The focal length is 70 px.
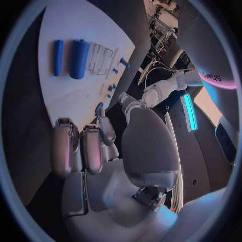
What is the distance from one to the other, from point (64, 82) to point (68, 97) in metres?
0.044

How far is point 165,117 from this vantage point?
257.0cm

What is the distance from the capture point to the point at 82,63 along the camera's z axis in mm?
96

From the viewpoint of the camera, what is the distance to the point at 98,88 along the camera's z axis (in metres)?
0.256

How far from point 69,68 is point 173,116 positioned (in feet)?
9.852

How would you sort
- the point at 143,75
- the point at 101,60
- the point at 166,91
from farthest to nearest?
the point at 143,75
the point at 166,91
the point at 101,60

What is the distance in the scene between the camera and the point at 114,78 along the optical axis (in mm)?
321

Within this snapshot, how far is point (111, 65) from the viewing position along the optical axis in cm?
22.5

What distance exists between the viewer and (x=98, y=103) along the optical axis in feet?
1.142

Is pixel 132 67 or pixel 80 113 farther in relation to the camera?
pixel 132 67

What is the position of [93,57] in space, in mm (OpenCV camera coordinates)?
(-64, -124, 131)

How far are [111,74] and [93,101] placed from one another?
0.404ft

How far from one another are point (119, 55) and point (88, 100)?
0.622 feet

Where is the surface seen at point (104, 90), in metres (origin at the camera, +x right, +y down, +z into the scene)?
(-0.071, -0.115, 0.315)

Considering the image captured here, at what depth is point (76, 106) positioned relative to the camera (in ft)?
0.655

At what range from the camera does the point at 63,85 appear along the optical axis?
0.113 metres

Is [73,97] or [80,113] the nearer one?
[73,97]
